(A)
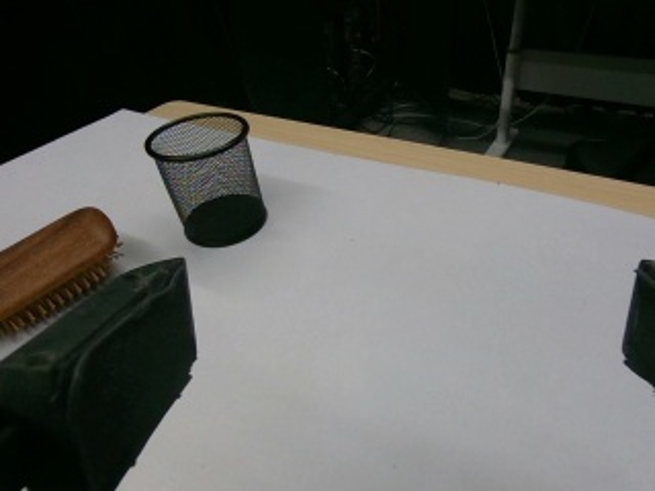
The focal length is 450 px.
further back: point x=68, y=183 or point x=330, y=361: Point x=68, y=183
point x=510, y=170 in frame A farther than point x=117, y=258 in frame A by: 7 centimetres
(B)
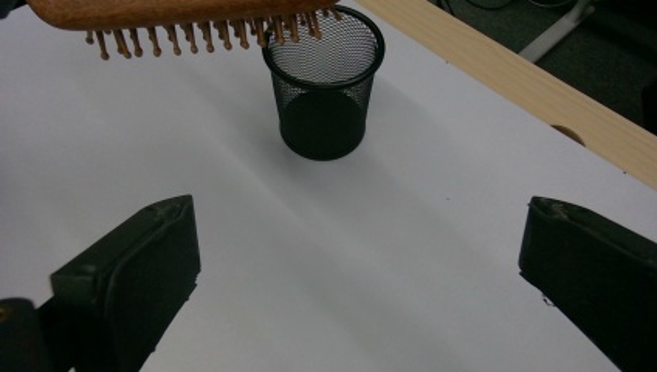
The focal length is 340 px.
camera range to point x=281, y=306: 25 centimetres
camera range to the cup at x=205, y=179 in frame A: 39 centimetres
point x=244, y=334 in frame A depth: 35 centimetres
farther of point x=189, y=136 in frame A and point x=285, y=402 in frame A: Point x=189, y=136 in frame A
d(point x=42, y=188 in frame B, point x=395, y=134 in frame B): 32 centimetres
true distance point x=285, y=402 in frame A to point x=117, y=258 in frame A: 24 centimetres
